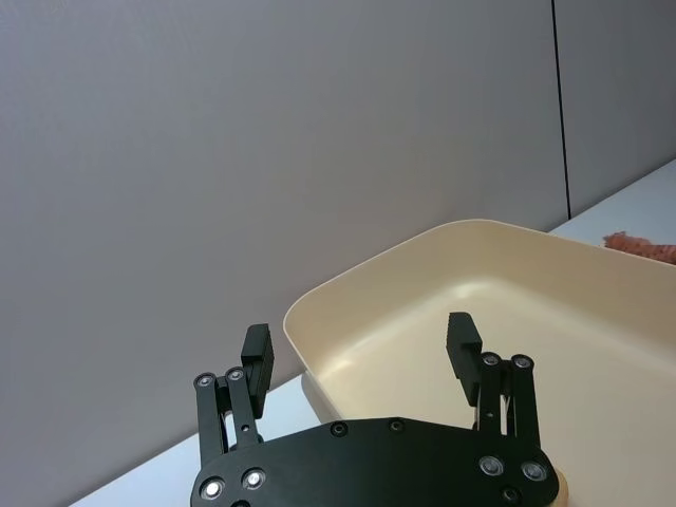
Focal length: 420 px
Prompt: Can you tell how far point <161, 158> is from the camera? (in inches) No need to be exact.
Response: The estimated depth of point <161, 158> from the camera is 13 in.

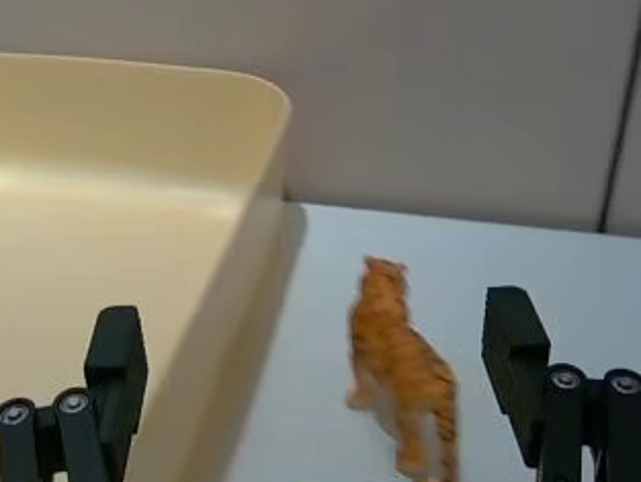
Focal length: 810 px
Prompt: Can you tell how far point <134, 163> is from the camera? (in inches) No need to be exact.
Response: The estimated depth of point <134, 163> from the camera is 19 in.

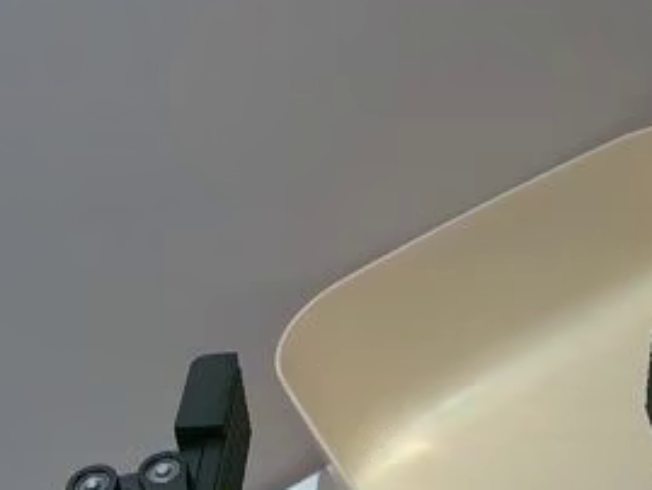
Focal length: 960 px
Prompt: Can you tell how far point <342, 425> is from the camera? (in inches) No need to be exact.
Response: The estimated depth of point <342, 425> from the camera is 16 in.

